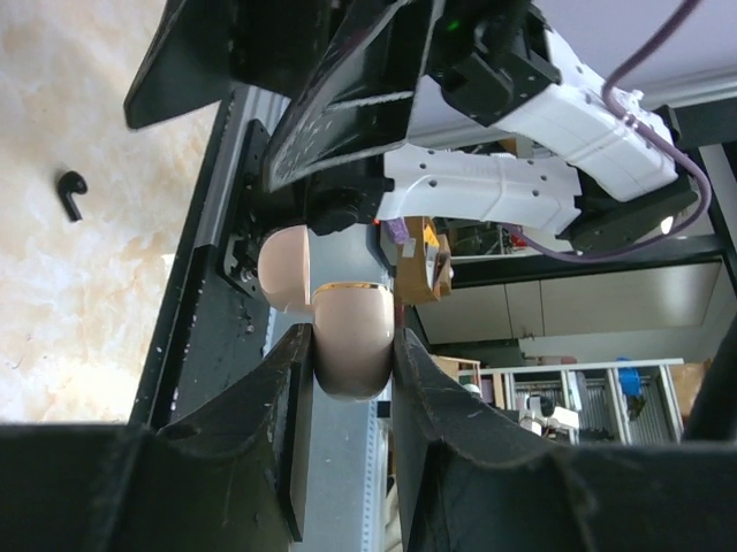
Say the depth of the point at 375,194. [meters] Close to 0.457 meters.
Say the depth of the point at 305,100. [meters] Close to 0.176 meters.
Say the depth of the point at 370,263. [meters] Close to 0.935 meters.
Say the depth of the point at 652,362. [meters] Close to 3.566 meters.
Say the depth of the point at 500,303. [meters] Close to 4.743 meters.
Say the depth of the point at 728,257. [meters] Close to 4.143 meters.
